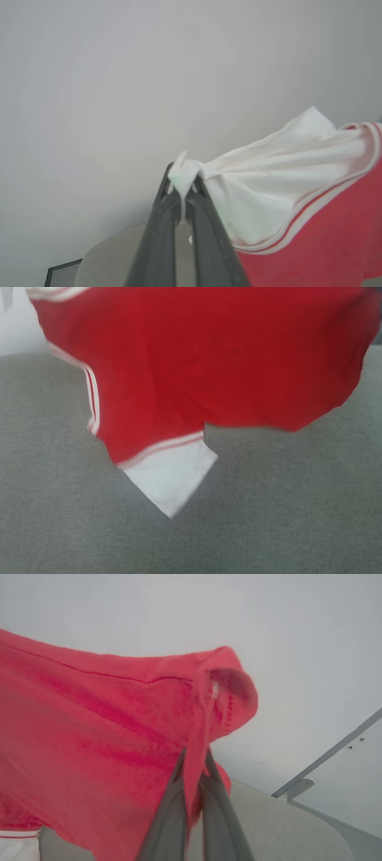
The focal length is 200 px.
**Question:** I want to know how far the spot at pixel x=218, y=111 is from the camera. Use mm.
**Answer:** 490 mm

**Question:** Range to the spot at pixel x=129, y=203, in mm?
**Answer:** 609 mm

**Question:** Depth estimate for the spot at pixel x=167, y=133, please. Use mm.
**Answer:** 502 mm

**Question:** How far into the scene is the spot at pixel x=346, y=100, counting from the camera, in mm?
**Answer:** 556 mm

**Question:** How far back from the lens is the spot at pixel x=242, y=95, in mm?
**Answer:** 473 mm

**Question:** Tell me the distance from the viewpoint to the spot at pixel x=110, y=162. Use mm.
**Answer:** 510 mm

